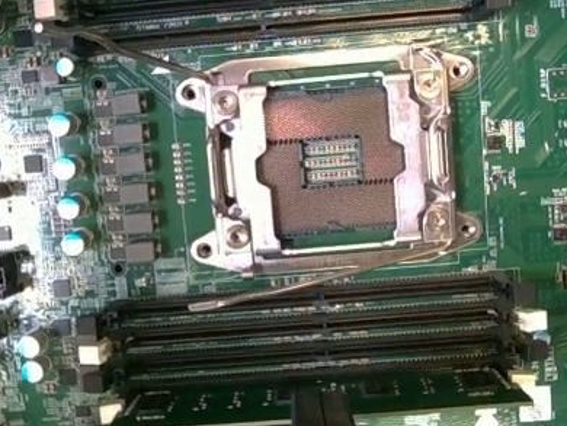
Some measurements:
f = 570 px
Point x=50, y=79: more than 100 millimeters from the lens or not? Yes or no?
Yes
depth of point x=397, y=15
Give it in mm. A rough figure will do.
Around 193 millimeters
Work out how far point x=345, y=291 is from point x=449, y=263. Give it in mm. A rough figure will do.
Around 39 millimeters
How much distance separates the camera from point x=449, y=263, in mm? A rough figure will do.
Around 206 millimeters
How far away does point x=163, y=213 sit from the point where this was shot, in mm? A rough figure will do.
Around 205 millimeters
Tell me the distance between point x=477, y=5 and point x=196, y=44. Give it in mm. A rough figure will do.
Around 95 millimeters
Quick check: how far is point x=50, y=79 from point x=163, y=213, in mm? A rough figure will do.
Around 62 millimeters
